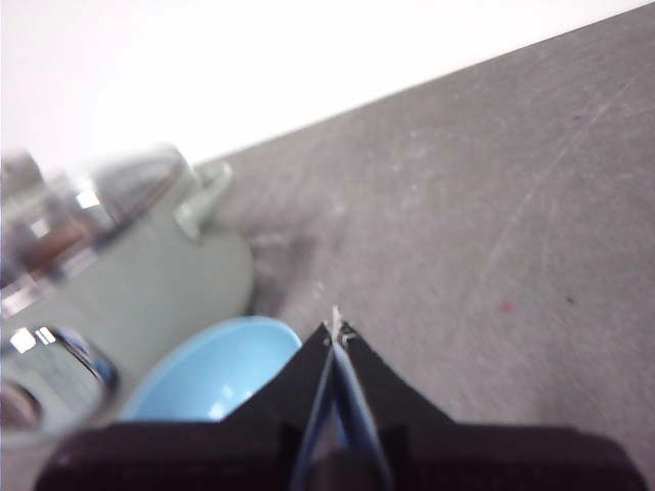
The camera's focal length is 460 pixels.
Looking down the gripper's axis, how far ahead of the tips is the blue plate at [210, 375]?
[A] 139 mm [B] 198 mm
A
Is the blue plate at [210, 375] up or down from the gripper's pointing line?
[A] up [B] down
B
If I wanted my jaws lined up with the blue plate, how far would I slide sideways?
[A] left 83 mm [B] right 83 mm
A
